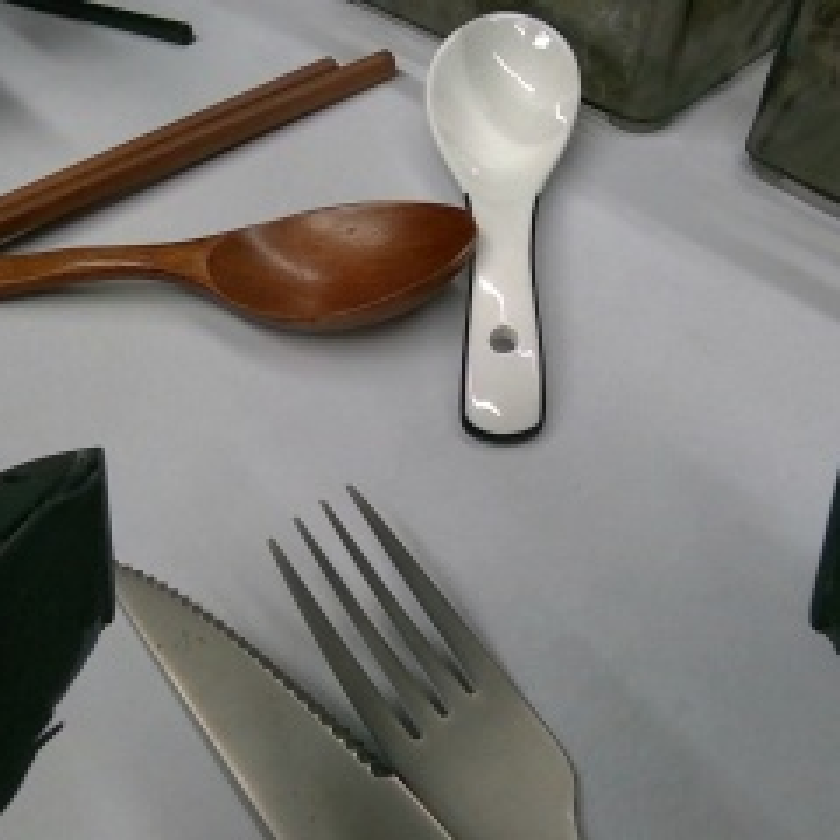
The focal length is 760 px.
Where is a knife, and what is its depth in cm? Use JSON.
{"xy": [320, 792], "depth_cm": 11.7}
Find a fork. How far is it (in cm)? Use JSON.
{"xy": [463, 740], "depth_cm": 12.1}
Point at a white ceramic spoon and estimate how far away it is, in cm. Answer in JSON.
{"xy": [505, 71], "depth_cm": 21.3}
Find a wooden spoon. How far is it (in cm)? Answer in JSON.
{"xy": [327, 271], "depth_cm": 17.5}
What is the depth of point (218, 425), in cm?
16.7
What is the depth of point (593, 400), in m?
0.16
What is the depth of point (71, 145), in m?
0.24
